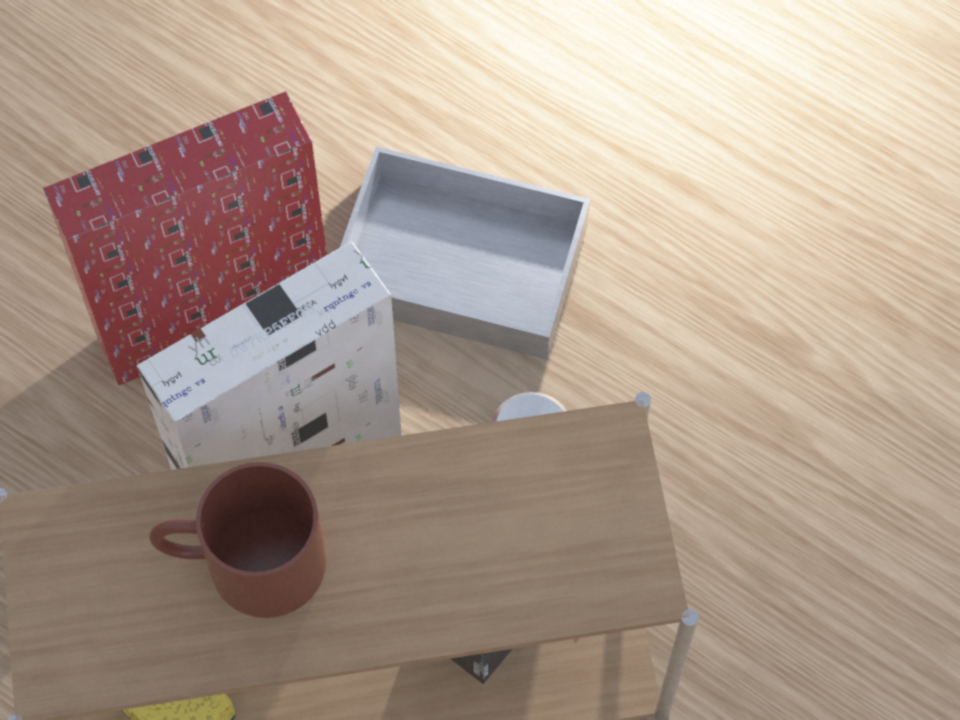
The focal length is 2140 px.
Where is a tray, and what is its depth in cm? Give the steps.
Pixel: (468, 249)
Edge pixels: (348, 223), (570, 279)
Size in the image = √((570 − 348)² + (279 − 223)²) = 229 px
Physical size ≈ 20.2 cm
Distance from the camera = focal length × physical size ÷ size in the image = 2140 × 20.2 ÷ 229 = 188.8 cm
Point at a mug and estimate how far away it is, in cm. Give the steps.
Pixel: (255, 538)
Edge pixels: (214, 585), (298, 476)
Size in the image = √((298 − 214)² + (585 − 476)²) = 138 px
Physical size ≈ 9.6 cm
Distance from the camera = focal length × physical size ÷ size in the image = 2140 × 9.6 ÷ 138 = 148.9 cm
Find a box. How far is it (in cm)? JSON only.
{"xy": [282, 370], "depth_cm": 156.1}
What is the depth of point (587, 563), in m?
1.532
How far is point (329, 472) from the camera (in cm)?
156.2
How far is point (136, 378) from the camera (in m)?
1.867
